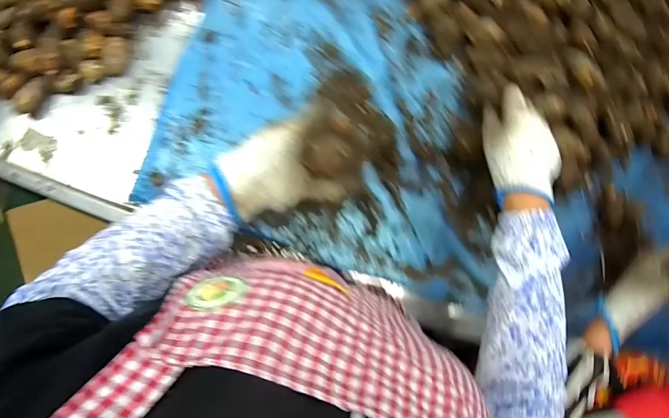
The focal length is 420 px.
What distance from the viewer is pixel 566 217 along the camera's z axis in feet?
1.846

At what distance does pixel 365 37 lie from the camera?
53.7cm

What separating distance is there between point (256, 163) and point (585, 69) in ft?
1.531

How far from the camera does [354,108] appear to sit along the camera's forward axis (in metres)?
0.536

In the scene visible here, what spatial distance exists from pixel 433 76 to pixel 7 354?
0.567m

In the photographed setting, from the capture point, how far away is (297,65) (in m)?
0.539

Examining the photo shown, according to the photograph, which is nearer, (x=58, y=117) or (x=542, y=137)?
(x=542, y=137)

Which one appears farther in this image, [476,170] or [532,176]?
[476,170]

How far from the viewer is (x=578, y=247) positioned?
562 millimetres

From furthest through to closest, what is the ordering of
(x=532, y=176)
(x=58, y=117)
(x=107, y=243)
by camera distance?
(x=58, y=117) → (x=532, y=176) → (x=107, y=243)

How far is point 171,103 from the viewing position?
0.519 meters

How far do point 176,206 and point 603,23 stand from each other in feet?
2.085

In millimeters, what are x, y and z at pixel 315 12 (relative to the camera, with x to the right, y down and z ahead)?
(-18, -277, 538)

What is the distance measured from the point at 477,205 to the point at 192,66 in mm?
436

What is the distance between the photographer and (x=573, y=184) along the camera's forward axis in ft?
1.594

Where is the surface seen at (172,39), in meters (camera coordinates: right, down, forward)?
(-0.223, -0.244, 0.521)

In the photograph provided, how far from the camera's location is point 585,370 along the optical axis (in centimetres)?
37.8

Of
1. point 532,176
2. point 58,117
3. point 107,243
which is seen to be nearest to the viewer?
point 107,243

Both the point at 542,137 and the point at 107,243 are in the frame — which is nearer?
the point at 107,243

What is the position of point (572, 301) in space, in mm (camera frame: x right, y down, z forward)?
(375, 140, 554)

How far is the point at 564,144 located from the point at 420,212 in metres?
0.222

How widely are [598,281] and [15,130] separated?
93.6 cm

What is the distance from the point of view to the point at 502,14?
50.3cm
